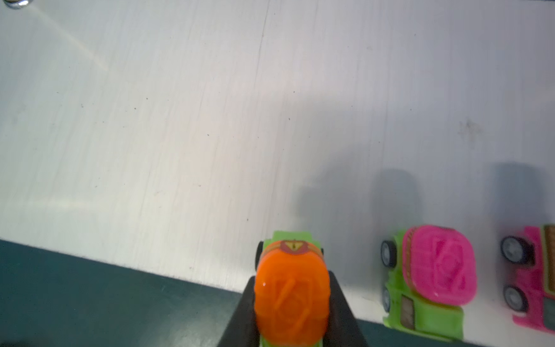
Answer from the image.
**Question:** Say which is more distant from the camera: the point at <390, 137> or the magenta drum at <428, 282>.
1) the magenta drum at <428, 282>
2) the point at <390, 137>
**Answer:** 2

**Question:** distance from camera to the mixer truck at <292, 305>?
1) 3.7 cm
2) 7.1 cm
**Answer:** 2

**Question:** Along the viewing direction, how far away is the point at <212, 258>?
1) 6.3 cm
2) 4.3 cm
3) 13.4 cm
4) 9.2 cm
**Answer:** 3

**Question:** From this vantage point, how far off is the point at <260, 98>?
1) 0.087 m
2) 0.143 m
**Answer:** 2

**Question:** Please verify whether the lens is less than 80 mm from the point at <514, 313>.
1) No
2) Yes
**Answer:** 1

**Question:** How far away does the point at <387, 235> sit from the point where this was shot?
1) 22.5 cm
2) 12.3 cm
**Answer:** 2

